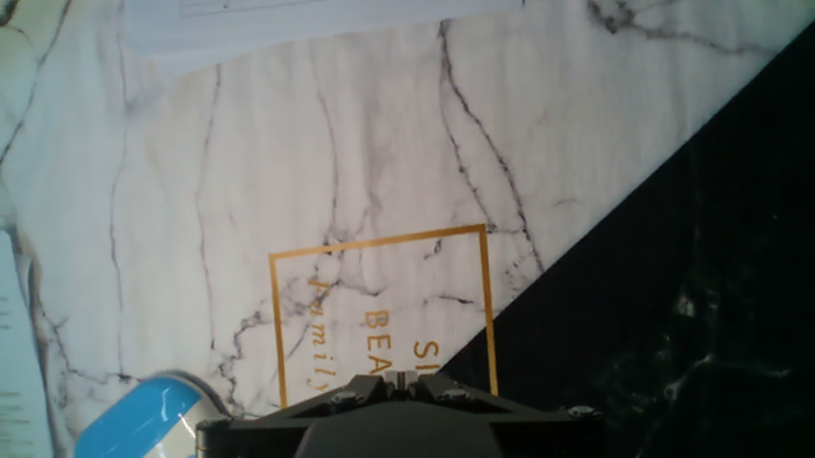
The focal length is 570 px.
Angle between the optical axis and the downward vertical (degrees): 18
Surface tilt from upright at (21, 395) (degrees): 89
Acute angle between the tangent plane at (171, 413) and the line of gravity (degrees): 73
